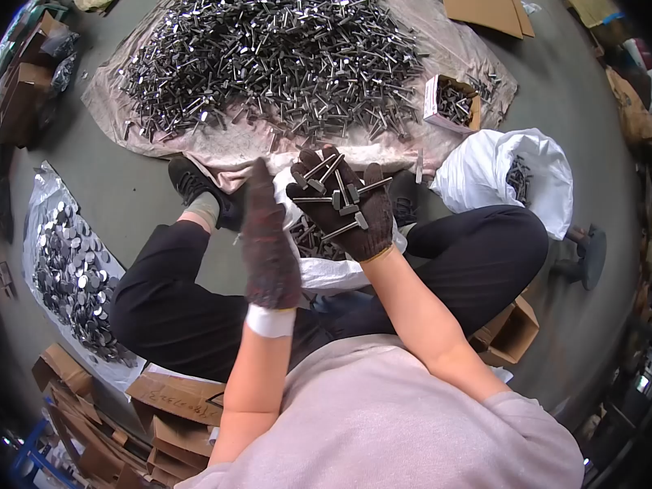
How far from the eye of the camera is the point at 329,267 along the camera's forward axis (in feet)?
1.472

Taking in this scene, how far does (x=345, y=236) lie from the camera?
0.321 metres

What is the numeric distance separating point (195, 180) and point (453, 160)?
0.660 m

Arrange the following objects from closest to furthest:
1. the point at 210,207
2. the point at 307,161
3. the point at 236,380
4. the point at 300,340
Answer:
1. the point at 236,380
2. the point at 307,161
3. the point at 300,340
4. the point at 210,207

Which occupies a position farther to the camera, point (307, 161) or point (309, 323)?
point (309, 323)

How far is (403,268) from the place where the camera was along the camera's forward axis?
313mm

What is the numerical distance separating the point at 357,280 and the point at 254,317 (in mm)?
226

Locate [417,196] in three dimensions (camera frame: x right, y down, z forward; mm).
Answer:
(245, -129, 629)

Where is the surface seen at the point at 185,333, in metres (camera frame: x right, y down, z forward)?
(-0.193, 0.121, 0.289)

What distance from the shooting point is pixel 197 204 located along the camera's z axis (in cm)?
48.8

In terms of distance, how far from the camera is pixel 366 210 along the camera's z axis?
0.321 meters

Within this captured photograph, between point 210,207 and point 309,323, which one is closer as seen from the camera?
point 309,323

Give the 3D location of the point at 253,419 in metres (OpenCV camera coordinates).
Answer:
(-0.093, 0.226, 0.255)

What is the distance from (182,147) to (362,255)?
56.3cm

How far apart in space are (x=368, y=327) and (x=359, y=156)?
40.7 cm

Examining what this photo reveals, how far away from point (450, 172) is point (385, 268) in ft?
1.458

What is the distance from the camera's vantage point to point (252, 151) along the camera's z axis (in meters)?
0.589

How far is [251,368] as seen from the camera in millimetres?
252

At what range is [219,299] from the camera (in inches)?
14.13

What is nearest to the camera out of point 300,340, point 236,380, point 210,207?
point 236,380

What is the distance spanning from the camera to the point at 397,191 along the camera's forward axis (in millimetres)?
601

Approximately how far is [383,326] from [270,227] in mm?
273
